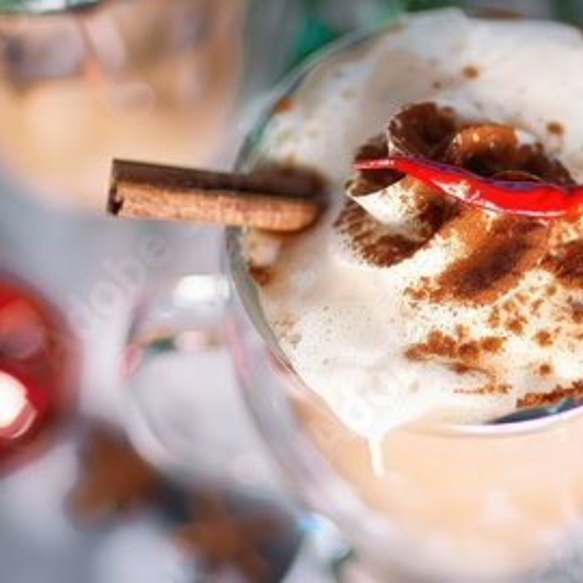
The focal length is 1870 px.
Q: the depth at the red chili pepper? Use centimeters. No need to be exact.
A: 29 centimeters.
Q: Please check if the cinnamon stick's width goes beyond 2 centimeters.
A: No.
